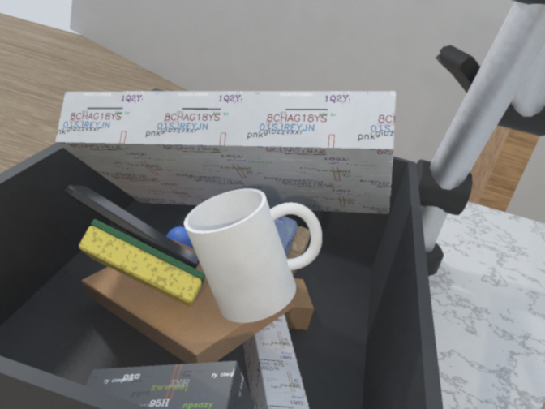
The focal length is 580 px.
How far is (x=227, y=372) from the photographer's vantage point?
0.407 m

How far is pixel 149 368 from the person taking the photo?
42.8cm

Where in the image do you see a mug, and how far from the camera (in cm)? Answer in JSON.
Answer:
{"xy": [248, 252], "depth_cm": 47.3}

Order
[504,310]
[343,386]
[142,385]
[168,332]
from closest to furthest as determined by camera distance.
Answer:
[142,385], [168,332], [343,386], [504,310]

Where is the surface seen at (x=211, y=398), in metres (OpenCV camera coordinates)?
(-0.041, 0.131, 0.391)

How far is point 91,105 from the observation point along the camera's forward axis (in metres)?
0.545

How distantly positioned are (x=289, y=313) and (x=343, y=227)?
0.236m

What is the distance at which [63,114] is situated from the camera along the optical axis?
21.56 inches

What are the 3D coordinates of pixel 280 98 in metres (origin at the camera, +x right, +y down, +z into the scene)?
(0.007, -0.093, 0.513)

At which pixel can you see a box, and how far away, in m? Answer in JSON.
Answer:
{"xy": [238, 144], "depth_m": 0.507}

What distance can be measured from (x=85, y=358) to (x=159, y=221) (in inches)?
12.15

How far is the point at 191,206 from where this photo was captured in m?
0.924

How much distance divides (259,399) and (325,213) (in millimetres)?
391

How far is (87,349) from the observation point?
23.07 inches

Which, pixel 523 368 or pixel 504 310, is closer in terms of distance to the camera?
pixel 523 368

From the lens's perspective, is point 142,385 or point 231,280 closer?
point 142,385

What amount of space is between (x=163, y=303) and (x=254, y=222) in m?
0.162

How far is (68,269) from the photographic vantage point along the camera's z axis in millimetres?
697

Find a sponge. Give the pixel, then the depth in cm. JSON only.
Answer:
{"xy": [142, 263], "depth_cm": 49.6}

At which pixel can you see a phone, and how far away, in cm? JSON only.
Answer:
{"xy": [131, 224], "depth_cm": 53.0}

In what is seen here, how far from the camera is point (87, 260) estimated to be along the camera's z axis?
0.723m
